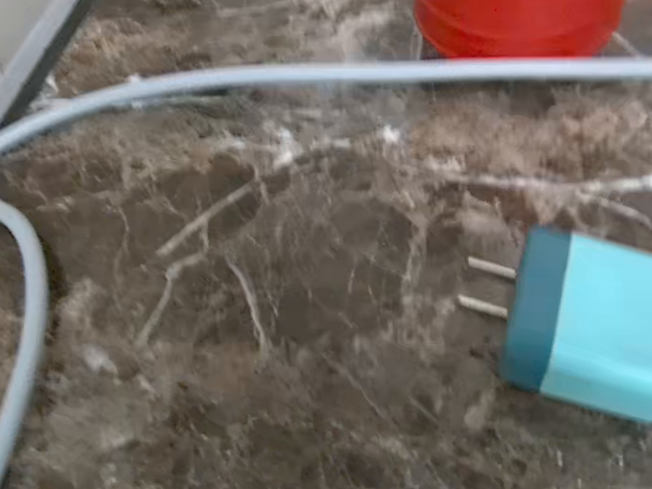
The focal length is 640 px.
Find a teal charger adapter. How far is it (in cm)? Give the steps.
Location: (598, 295)
Edges: (554, 398), (595, 239)
Size in pixels = sqrt((595 - 554)^2 + (398 - 239)^2) = 164 px
Actual size ≈ 4.5 cm
Distance from the camera = focal length * actual size / size in pixels = 640 * 4.5 / 164 = 17.6 cm
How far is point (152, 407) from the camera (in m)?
0.208
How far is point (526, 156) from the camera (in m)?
0.244
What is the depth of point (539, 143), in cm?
24.7
